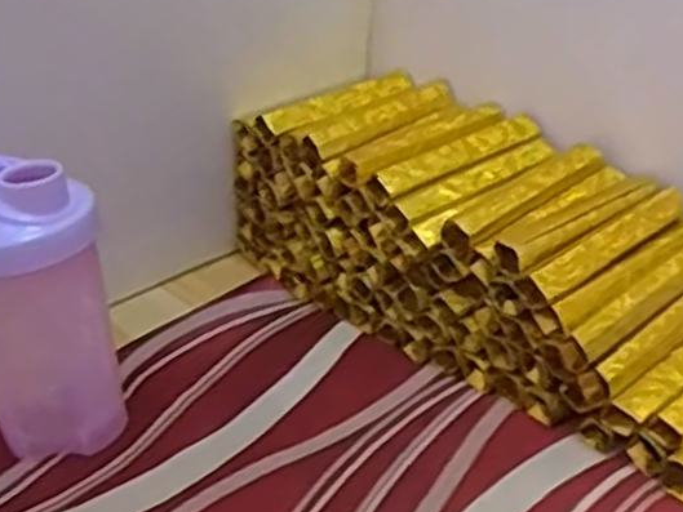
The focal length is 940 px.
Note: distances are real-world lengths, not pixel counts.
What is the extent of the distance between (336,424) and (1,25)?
287mm

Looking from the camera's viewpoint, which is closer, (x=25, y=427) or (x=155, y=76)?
(x=25, y=427)

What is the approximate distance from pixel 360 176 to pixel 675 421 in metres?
0.246

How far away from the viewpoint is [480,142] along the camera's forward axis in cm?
64.1

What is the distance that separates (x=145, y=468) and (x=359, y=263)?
0.199 metres

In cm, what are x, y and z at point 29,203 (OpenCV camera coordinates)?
(-16.1, -2.7, 49.1)

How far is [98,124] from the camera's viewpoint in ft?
2.090

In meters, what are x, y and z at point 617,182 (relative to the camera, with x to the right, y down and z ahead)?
(0.178, -0.048, 0.605)

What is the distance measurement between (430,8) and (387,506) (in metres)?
0.415

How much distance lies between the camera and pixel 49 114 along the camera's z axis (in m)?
0.590

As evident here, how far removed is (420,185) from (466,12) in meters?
0.224

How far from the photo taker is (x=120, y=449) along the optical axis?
1.813ft

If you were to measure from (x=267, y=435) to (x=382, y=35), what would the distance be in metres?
0.353

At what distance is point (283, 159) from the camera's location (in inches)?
26.45

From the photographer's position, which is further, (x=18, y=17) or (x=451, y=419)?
(x=451, y=419)

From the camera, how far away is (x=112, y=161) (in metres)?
0.683

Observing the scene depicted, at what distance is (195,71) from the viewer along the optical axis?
657 millimetres

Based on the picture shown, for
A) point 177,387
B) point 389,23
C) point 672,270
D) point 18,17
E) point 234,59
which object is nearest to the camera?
point 18,17

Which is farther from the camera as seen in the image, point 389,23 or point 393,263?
point 389,23

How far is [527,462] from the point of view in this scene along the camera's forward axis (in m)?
0.522

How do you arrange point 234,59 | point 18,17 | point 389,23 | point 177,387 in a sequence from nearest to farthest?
1. point 18,17
2. point 177,387
3. point 234,59
4. point 389,23

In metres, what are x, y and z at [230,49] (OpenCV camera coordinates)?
(-0.078, -0.145, 0.662)

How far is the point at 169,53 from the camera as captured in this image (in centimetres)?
62.0
